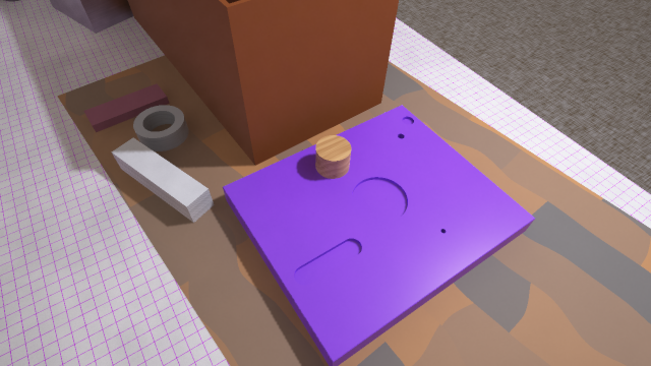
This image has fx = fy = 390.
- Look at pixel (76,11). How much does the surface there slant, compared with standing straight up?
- 0 degrees.
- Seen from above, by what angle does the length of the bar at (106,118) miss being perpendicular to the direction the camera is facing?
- 37 degrees.
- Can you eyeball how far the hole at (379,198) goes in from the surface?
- 0.003 metres.
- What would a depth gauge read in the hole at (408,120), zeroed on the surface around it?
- 0.003 metres.
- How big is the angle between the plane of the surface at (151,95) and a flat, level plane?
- 0 degrees.
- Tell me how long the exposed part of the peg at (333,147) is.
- 0.024 metres.
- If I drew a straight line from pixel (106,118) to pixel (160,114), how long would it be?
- 0.058 metres.
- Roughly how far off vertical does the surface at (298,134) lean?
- 0 degrees.
